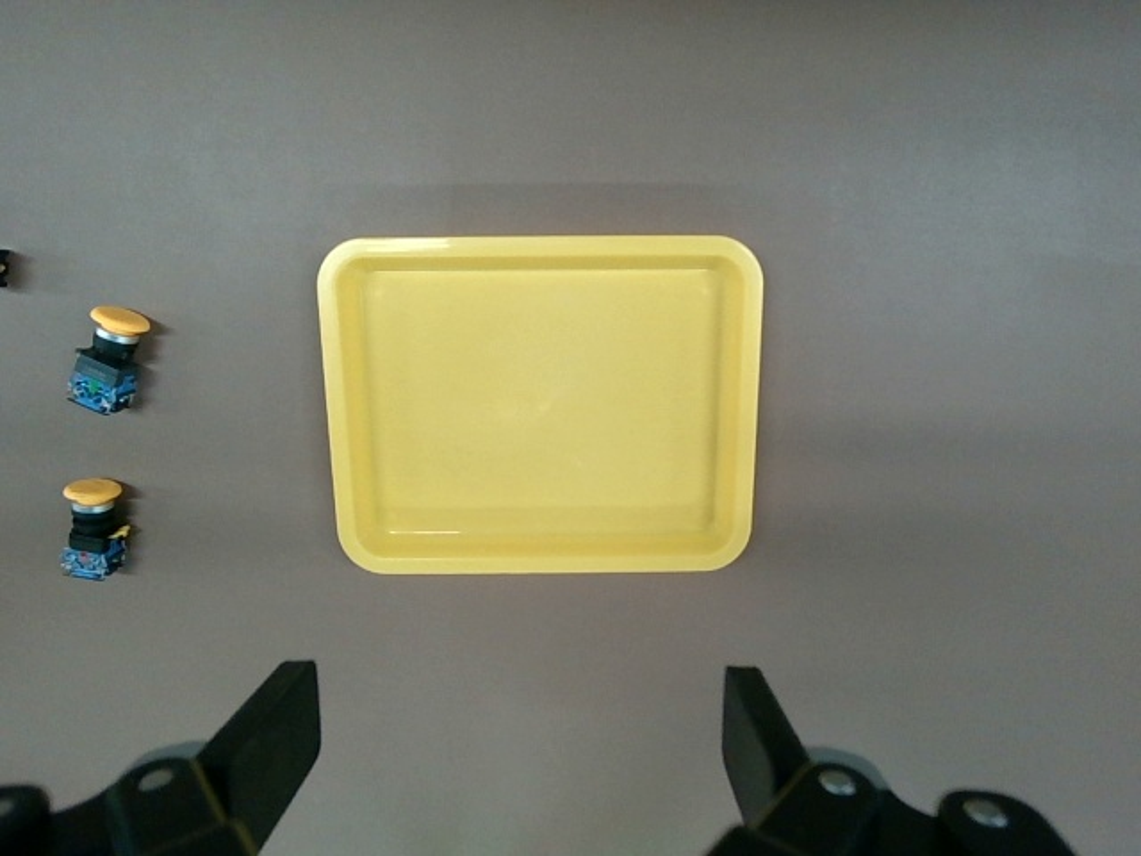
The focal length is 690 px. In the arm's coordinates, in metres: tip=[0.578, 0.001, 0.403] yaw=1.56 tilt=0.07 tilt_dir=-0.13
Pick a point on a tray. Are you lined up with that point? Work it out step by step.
Tray: at (541, 400)
Where the gripper would land: (560, 413)
Error right in the image ≈ -0.015 m
Error up in the image ≈ 0.011 m
Image right, in the arm's axes = (cos(yaw), sin(yaw)) = (cos(1.56), sin(1.56)) = (0.011, 1.000)
Image up, in the arm's axes = (-sin(yaw), cos(yaw)) = (-1.000, 0.011)
Move = error right × image right + error up × image up = -0.015 × (0.011, 1.000) + 0.011 × (-1.000, 0.011) = (-0.011, -0.015) m
New position = tip + move = (0.578, 0.001) + (-0.011, -0.015) = (0.567, -0.014) m
Length of the move = √((-0.011)² + (-0.015)²) = 0.019 m
Lined up (within 0.02 m)? 0.019 < 0.02, so yes
